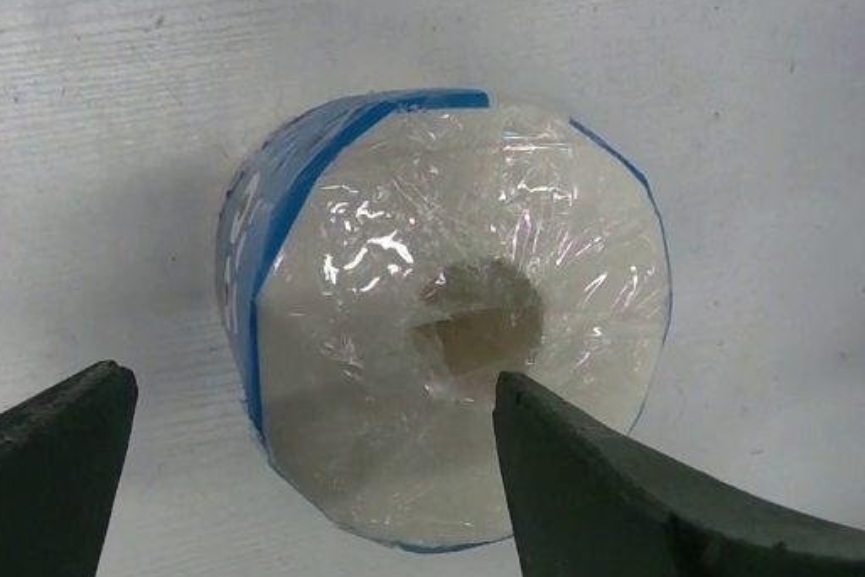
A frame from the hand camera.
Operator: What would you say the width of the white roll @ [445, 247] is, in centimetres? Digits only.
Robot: 10.6
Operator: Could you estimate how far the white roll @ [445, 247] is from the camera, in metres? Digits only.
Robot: 0.160
